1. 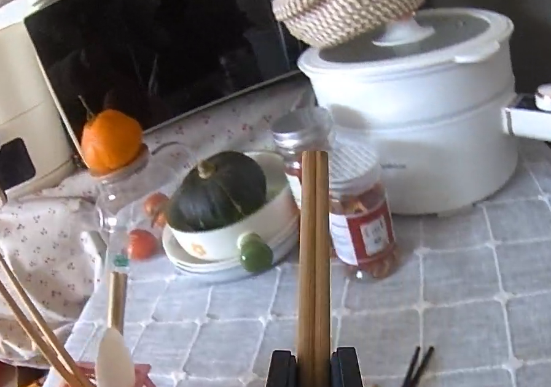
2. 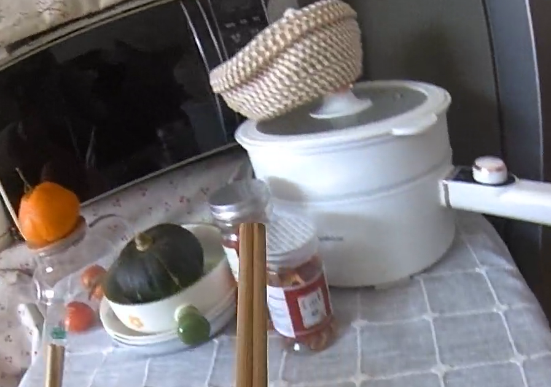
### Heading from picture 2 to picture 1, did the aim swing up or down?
Down.

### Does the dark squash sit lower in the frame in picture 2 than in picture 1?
Yes.

